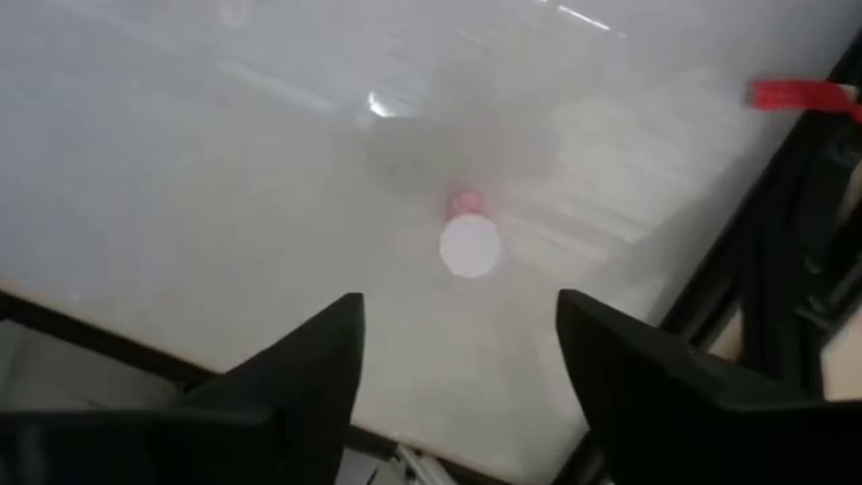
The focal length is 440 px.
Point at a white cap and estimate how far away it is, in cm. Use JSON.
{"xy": [470, 243], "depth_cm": 18.9}
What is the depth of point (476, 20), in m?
0.213
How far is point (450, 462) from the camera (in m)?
0.313
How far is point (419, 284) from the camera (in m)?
0.266
